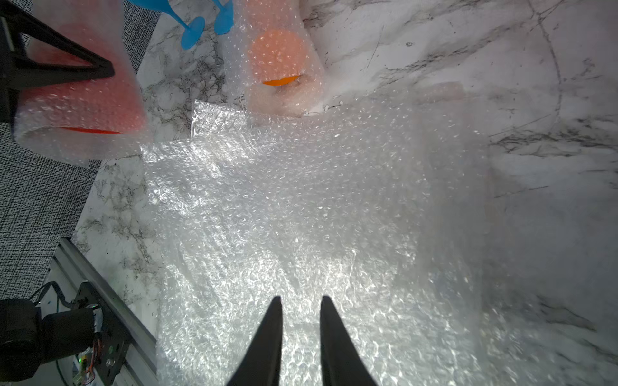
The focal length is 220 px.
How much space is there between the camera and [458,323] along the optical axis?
16.3 centimetres

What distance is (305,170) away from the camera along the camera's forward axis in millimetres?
248

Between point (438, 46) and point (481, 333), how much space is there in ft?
0.806

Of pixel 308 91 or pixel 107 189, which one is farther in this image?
pixel 107 189

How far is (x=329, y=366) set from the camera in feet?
0.217

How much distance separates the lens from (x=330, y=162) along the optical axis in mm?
242

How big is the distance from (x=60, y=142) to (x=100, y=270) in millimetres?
358

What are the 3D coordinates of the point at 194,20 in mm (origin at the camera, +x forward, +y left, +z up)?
(502, 248, 363)

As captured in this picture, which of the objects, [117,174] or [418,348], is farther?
[117,174]

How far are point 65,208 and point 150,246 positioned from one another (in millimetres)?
382

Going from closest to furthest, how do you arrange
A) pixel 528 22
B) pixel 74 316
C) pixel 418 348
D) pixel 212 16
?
pixel 418 348 < pixel 528 22 < pixel 74 316 < pixel 212 16

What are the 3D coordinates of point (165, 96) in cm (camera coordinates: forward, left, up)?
(48.7, 30.6, 19.1)

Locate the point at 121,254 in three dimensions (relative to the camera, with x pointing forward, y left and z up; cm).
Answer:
(41.0, 34.1, -12.1)

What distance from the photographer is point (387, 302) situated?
0.608 ft

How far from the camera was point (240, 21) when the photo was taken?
261 millimetres

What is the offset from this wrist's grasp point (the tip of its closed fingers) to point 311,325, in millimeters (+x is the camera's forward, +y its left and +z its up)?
(112, -10, -73)

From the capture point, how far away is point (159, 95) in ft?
1.651

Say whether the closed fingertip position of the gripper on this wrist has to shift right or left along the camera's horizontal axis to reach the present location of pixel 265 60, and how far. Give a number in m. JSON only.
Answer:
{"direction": "left", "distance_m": 0.040}

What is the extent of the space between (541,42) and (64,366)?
801 mm

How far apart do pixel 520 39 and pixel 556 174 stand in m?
0.118

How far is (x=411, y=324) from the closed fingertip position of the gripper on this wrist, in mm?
131

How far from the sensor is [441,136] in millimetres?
201

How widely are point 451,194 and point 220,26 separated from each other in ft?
1.625

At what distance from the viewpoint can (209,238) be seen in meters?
0.240

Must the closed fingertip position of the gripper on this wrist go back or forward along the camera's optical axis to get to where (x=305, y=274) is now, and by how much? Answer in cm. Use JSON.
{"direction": "forward", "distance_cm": 11.7}

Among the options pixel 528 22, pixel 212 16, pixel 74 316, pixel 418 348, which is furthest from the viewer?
pixel 212 16
